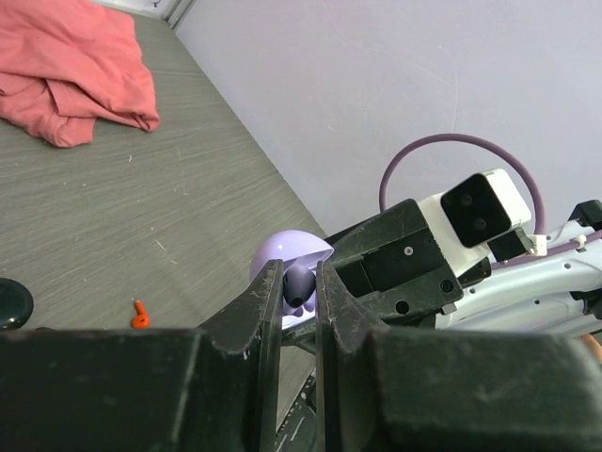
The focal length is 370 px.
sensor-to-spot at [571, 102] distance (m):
0.603
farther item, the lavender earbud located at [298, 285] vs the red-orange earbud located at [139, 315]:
red-orange earbud
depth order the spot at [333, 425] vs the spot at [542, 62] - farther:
spot at [542, 62]
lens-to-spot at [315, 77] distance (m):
0.739
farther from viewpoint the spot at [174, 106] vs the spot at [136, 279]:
spot at [174, 106]
